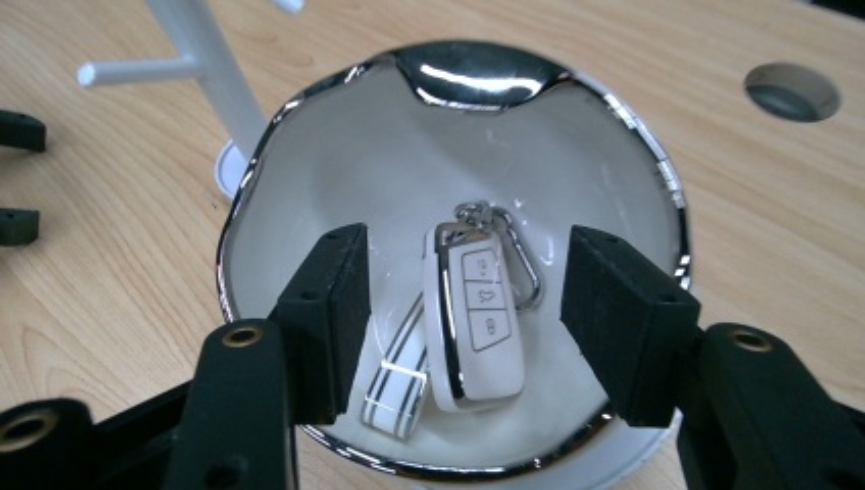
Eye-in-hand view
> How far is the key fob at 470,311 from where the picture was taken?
15.1 cm
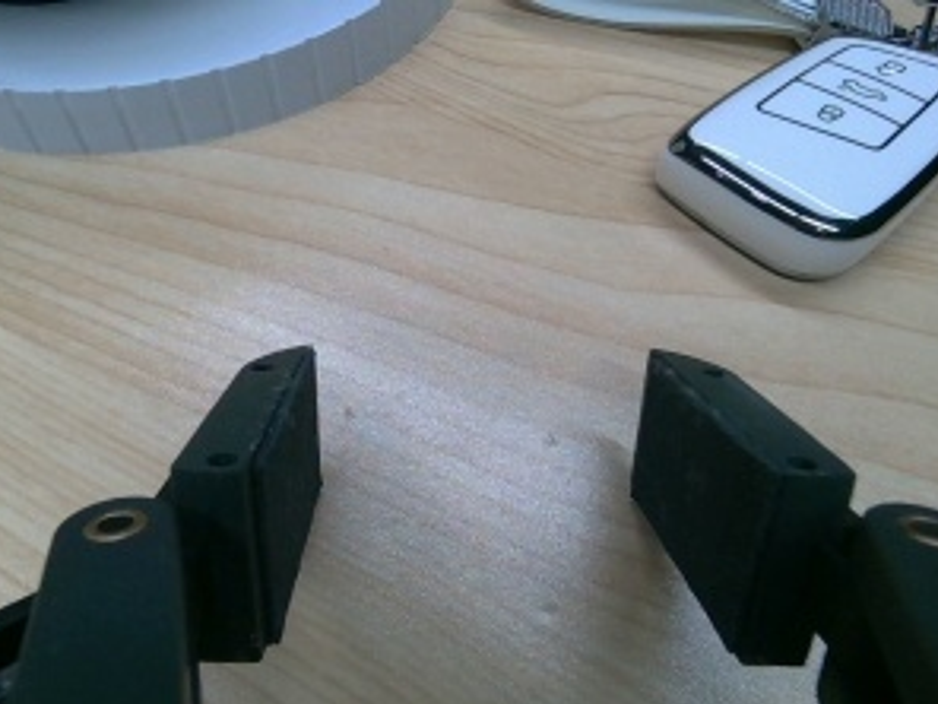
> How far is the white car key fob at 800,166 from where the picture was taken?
12.1 cm
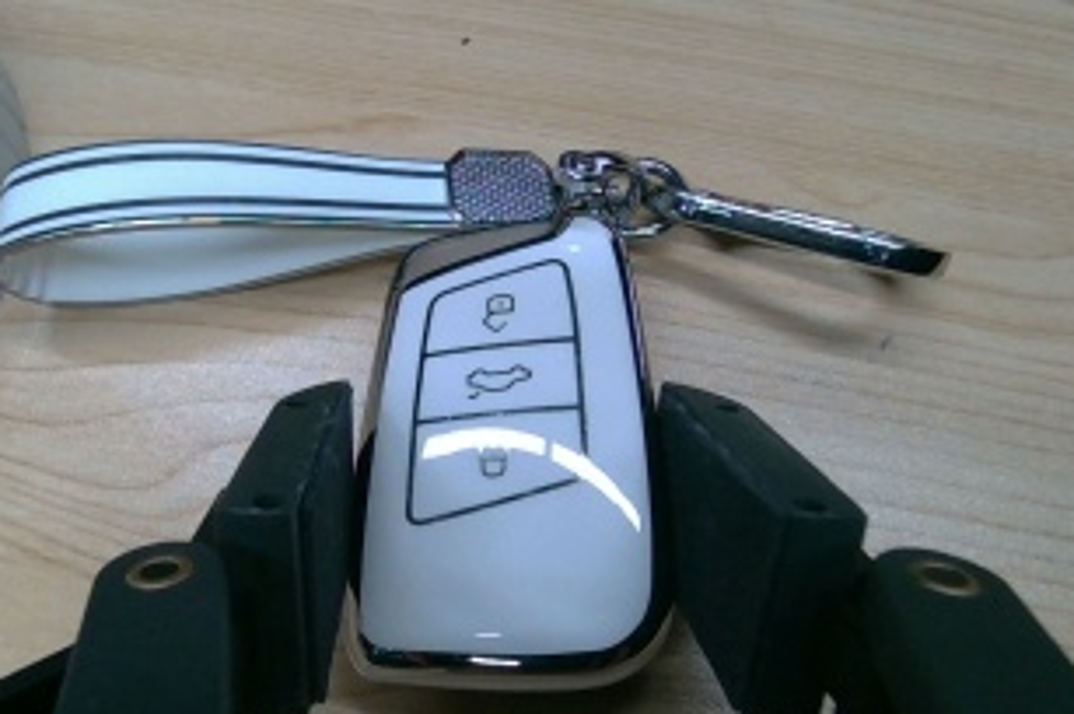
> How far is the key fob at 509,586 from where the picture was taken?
7.8 cm
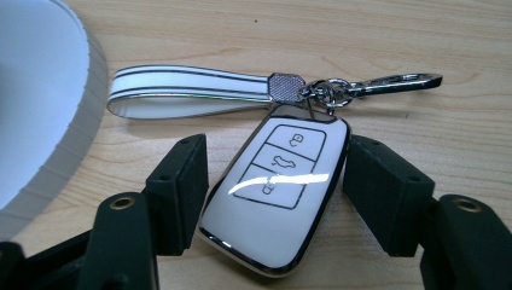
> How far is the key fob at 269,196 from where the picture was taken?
9.3 cm
